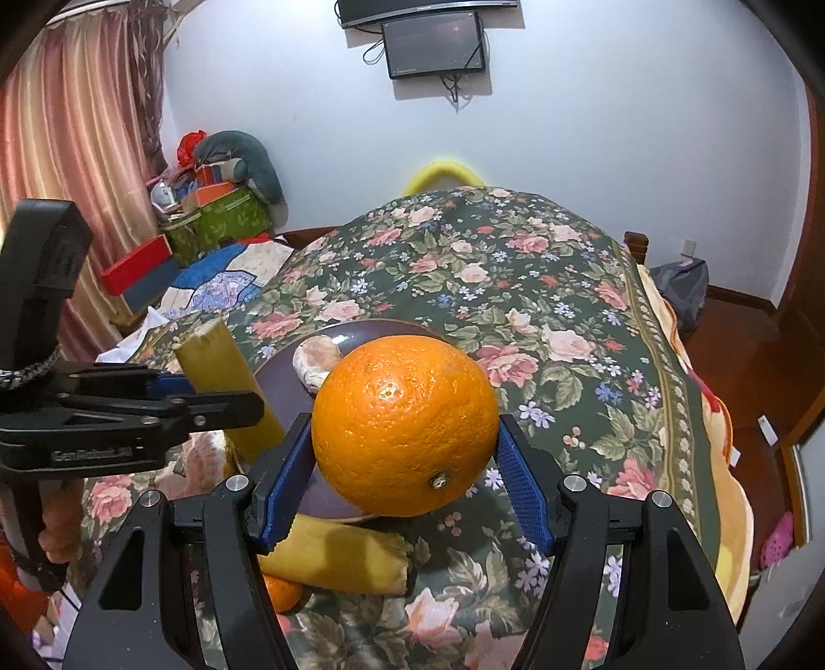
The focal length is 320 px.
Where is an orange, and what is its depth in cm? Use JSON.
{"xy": [405, 417], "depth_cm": 9.0}
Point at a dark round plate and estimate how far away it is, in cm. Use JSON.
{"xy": [282, 387], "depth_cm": 26.7}
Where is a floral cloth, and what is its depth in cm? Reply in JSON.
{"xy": [499, 270], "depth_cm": 40.2}
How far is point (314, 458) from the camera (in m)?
0.11
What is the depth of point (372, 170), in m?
1.34
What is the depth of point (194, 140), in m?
1.32
